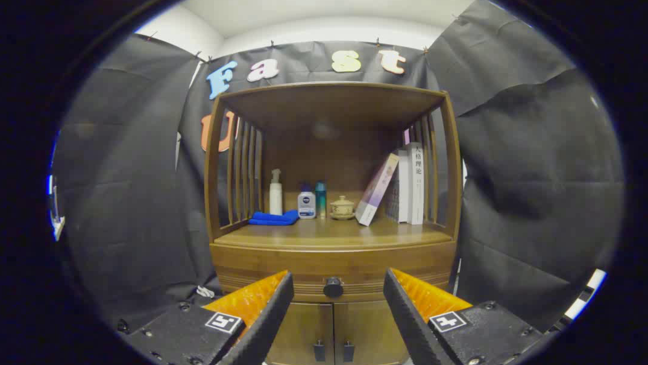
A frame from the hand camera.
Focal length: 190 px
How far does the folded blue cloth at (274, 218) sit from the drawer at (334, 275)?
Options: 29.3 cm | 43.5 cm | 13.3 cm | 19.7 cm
29.3 cm
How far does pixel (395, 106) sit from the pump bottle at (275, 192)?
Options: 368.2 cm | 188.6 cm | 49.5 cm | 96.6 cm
49.5 cm
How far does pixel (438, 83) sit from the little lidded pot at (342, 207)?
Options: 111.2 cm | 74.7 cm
111.2 cm
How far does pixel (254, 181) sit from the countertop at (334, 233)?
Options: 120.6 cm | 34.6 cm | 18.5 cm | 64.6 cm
34.6 cm
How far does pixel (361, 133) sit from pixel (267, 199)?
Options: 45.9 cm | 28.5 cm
45.9 cm
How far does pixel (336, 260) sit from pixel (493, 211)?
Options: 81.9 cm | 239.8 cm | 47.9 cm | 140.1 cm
81.9 cm
